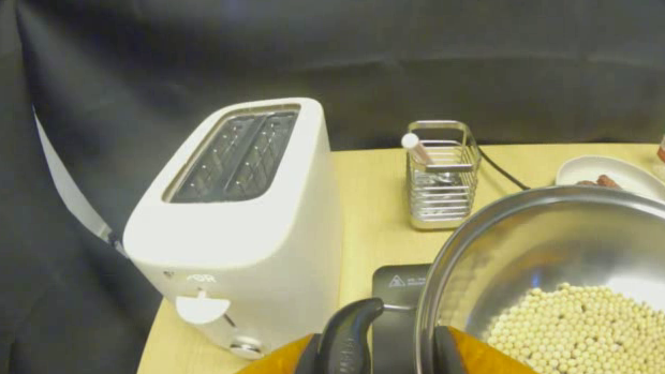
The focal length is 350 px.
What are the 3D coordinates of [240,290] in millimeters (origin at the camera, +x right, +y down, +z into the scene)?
(-61, 76, 208)

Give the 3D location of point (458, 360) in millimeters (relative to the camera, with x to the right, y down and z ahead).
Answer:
(44, 73, 105)

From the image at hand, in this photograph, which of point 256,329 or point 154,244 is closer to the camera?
point 154,244

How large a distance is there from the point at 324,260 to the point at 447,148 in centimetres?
25.2

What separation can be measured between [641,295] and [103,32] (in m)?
0.780

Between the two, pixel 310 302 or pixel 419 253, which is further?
pixel 419 253

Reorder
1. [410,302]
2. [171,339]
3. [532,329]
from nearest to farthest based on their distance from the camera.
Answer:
[532,329]
[410,302]
[171,339]

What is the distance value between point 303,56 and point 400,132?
216 mm

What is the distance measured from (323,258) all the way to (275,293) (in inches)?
3.20

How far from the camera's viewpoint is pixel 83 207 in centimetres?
54.6

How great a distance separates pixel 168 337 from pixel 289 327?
0.188 m

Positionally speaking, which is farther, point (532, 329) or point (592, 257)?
point (592, 257)

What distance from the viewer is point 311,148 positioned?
11.28 inches

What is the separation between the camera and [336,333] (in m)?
0.123

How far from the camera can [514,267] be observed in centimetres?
21.0

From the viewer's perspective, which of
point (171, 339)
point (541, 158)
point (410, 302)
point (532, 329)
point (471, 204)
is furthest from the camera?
point (541, 158)

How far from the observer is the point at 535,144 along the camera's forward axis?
0.544 meters

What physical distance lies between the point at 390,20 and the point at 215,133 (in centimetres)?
30.1

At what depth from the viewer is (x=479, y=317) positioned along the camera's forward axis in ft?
0.627

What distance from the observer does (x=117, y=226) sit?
2.130 feet

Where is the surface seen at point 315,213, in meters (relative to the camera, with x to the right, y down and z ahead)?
(-0.014, 0.025, 0.282)

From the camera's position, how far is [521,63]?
1.485 feet

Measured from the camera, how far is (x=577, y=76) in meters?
0.448
